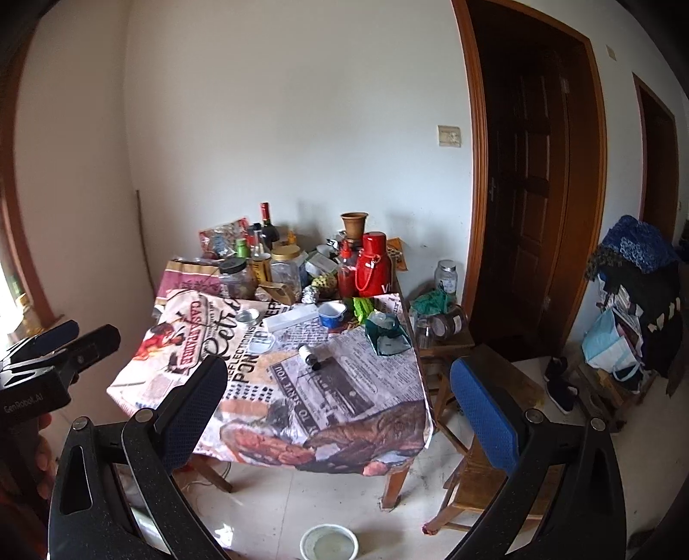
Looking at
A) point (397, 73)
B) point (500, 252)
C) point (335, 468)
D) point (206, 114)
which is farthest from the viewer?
point (500, 252)

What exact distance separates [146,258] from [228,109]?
2.743ft

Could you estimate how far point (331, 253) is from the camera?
1.002 metres

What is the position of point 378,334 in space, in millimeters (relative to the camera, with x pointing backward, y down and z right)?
(-582, 112, 93)

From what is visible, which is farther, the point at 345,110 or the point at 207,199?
the point at 207,199

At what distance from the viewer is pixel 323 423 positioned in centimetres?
42.3

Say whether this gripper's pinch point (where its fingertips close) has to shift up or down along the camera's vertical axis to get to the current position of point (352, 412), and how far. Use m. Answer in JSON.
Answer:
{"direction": "down", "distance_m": 0.194}

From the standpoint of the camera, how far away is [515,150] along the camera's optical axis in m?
1.350

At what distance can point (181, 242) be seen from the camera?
42.80 inches

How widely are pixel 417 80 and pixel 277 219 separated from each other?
78.6 cm

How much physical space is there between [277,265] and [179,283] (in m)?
0.381

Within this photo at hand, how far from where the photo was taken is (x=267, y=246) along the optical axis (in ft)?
2.866

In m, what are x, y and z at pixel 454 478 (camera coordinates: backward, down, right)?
(-0.685, 0.687, 0.417)

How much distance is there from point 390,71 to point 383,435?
1.094 meters

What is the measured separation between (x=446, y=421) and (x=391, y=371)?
855 mm

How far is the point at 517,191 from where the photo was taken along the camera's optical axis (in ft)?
4.778

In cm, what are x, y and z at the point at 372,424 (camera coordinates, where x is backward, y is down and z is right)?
(-41.0, 24.1, 6.2)

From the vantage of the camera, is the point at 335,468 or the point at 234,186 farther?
the point at 234,186

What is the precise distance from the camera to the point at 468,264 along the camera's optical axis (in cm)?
105.5

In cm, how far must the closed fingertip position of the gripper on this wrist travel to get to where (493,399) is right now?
7.7

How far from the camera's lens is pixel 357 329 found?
0.668 m

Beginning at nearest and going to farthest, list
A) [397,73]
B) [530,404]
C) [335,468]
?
[335,468], [530,404], [397,73]

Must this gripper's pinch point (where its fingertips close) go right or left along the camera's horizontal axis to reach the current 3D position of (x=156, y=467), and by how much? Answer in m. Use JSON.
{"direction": "left", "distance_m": 0.049}

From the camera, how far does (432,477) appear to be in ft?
2.773

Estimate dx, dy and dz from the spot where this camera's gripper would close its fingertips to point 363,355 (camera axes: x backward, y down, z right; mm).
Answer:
(-451, 121, 59)

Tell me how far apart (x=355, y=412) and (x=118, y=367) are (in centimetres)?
112.0

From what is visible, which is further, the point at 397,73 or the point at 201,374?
the point at 397,73
